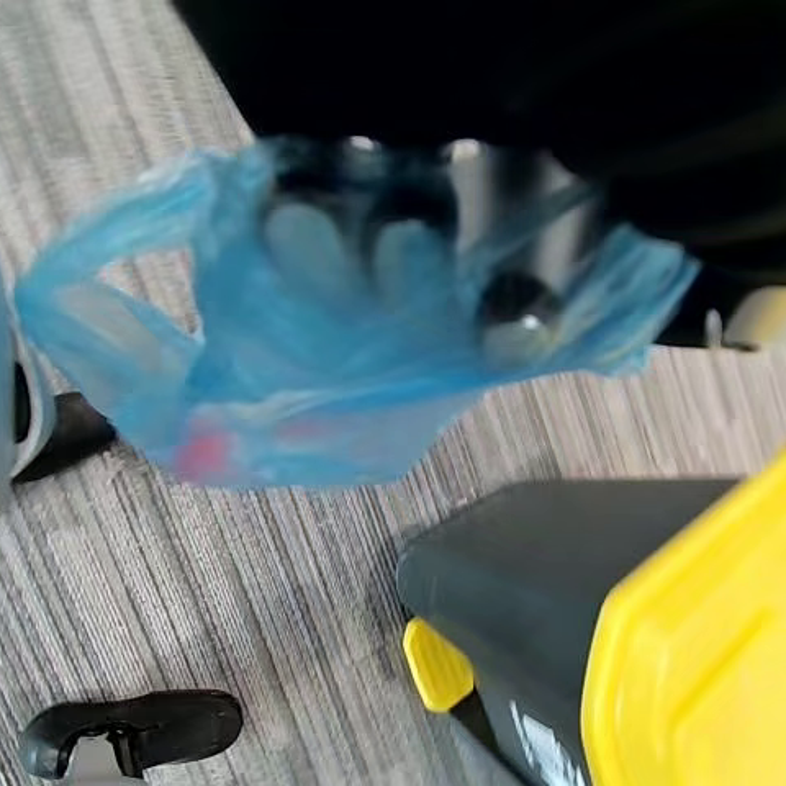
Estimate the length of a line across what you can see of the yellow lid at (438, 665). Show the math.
Real span: about 11.2 cm
Opposite edges: (418, 619), (455, 703)
Span in pixels = sqrt((455 - 418)^2 + (703 - 619)^2) = 92 px
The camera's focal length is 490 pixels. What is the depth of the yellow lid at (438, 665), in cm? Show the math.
Distance from the camera = focal length * real span / span in pixels = 490 * 11.2 / 92 = 59.7 cm
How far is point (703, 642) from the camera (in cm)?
31.0
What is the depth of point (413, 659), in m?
0.620
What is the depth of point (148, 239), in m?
0.130
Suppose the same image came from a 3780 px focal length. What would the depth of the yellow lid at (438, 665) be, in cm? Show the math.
Distance from the camera = focal length * real span / span in pixels = 3780 * 11.2 / 92 = 460.2 cm
